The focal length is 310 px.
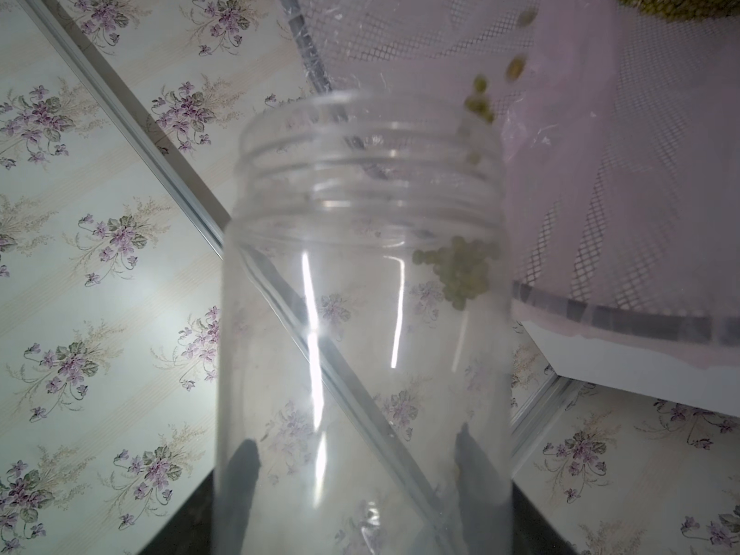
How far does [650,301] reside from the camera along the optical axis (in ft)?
0.366

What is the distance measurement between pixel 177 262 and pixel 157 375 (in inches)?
7.42

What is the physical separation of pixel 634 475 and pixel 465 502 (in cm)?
60.7

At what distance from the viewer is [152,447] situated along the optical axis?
52.2 cm

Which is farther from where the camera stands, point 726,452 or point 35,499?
point 35,499

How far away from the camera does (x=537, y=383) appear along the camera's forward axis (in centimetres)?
68.5

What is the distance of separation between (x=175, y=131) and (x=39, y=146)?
212mm

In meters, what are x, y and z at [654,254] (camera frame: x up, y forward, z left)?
(0.008, 0.116, -0.103)

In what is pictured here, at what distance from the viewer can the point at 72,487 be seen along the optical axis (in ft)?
1.610

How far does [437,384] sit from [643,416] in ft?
2.142

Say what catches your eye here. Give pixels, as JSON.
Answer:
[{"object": "clear jar", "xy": [365, 287]}]

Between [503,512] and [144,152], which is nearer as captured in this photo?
[503,512]

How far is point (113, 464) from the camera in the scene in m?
0.507

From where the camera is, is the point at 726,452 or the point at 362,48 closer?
the point at 362,48

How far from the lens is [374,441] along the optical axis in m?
0.064

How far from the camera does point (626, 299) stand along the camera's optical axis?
0.387 feet

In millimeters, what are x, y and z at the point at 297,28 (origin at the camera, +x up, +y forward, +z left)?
(118, 156, 37)

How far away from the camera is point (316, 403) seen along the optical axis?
7.7 cm
